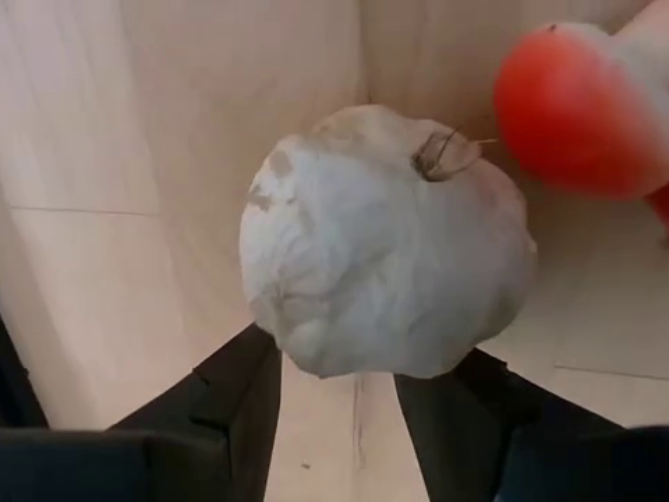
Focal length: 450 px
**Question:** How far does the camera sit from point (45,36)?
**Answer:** 3.5 inches

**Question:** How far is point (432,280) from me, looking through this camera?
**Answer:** 2.5 inches

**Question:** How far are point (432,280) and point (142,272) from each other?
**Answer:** 3.3 inches

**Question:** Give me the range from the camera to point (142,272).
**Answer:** 4.6 inches

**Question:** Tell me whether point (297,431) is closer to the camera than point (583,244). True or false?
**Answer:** false

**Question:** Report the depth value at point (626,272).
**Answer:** 3.7 inches

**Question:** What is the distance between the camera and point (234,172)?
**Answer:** 3.8 inches

